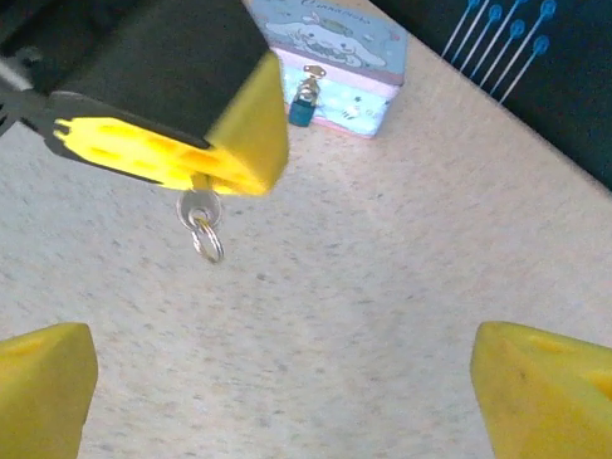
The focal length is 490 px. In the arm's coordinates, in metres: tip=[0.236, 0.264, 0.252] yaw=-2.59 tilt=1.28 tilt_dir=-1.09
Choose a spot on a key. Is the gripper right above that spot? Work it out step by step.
Key: at (201, 208)
Where the gripper would land: below the image
Offset right in the image ≈ -0.019 m
Offset up in the image ≈ 0.051 m
Image right, in the arm's axes = (cos(yaw), sin(yaw)) = (cos(-2.59), sin(-2.59)) = (-0.852, -0.524)
Image up, in the arm's axes = (-sin(yaw), cos(yaw)) = (0.524, -0.852)
Move = offset right · image right + offset up · image up = -0.019 · (-0.852, -0.524) + 0.051 · (0.524, -0.852) = (0.043, -0.033) m
New position = tip + move = (0.236, 0.264) + (0.043, -0.033) = (0.279, 0.231) m
Distance to move = √(0.043² + (-0.033)²) = 0.054 m
Lined up (within 0.02 m)? 0.054 ≥ 0.02, so no
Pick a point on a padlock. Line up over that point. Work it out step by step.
Padlock: at (302, 107)
Where the gripper would land: below the image
Offset right in the image ≈ 0.069 m
Offset up in the image ≈ 0.365 m
Image right, in the arm's axes = (cos(yaw), sin(yaw)) = (cos(-2.59), sin(-2.59)) = (-0.852, -0.524)
Image up, in the arm's axes = (-sin(yaw), cos(yaw)) = (0.524, -0.852)
Move = offset right · image right + offset up · image up = 0.069 · (-0.852, -0.524) + 0.365 · (0.524, -0.852) = (0.132, -0.347) m
New position = tip + move = (0.236, 0.264) + (0.132, -0.347) = (0.368, -0.083) m
Distance to move = √(0.132² + (-0.347)²) = 0.371 m
Lined up before moving (within 0.02 m)? 0.371 ≥ 0.02, so no
